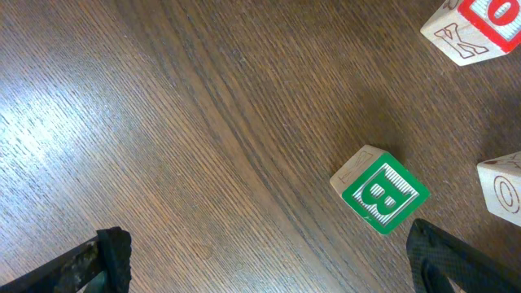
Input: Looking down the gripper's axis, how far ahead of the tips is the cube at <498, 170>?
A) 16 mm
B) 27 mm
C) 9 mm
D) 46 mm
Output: D
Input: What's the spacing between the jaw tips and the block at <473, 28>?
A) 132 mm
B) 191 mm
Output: A
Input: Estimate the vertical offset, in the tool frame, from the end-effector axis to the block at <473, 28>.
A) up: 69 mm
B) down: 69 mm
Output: A
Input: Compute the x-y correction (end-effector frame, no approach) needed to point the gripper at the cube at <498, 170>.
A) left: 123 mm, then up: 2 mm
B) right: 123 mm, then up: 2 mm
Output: B
